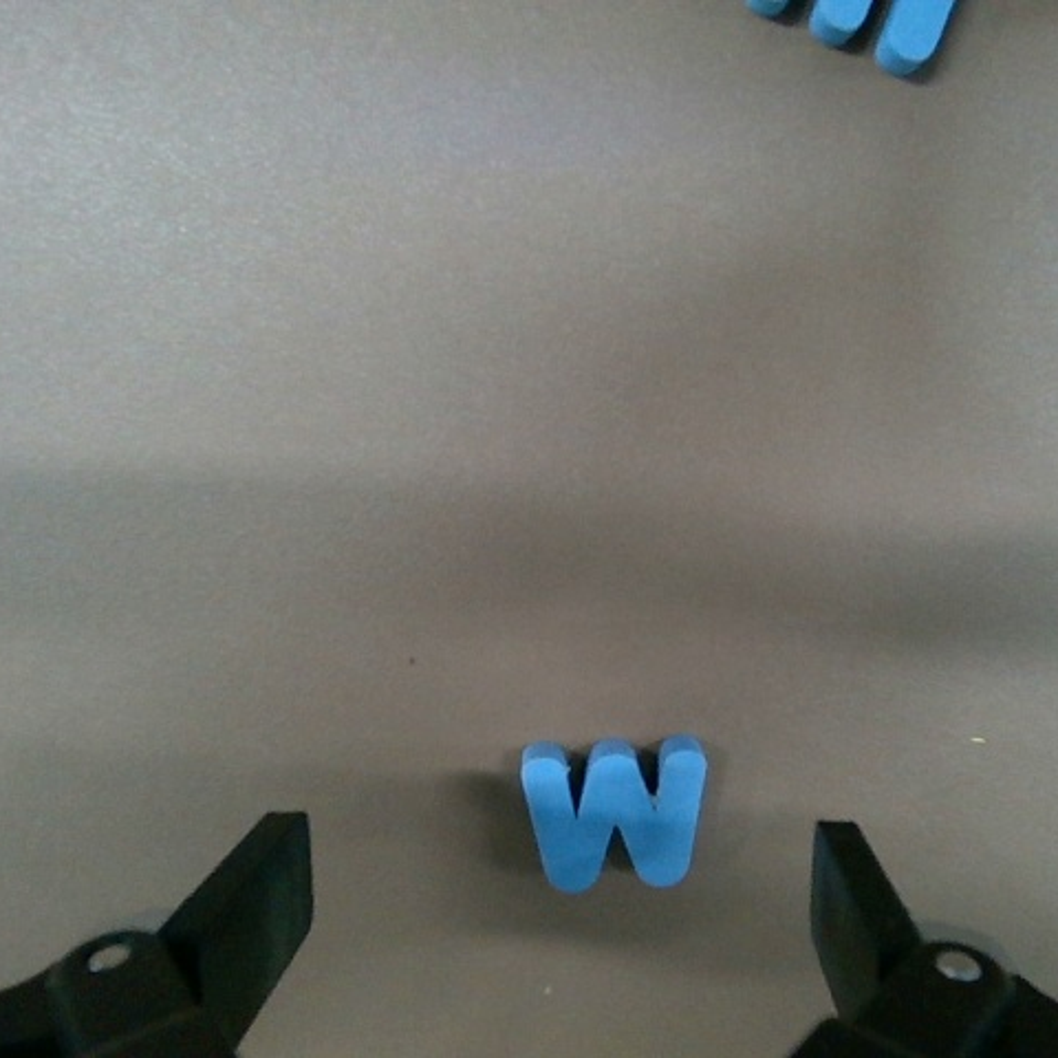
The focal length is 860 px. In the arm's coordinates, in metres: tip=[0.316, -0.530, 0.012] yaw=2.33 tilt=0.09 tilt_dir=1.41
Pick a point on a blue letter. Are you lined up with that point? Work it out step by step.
Blue letter: pixel (657, 821)
Where the gripper would land: (564, 827)
Error right in the picture ≈ 0.020 m
Error up in the picture ≈ 0.001 m
Picture right, in the arm's axes = (cos(yaw), sin(yaw)) = (cos(2.33), sin(2.33)) = (-0.688, 0.725)
Picture up, in the arm's axes = (-sin(yaw), cos(yaw)) = (-0.725, -0.688)
Move = error right × picture right + error up × picture up = 0.020 × (-0.688, 0.725) + 0.001 × (-0.725, -0.688) = (-0.014, 0.014) m
Goal = tip + move = (0.316, -0.530) + (-0.014, 0.014) = (0.302, -0.516) m
Length of the move = √((-0.014)² + 0.014²) = 0.01980 m
Lined up (within 0.02 m)? 0.01980 < 0.02, so yes
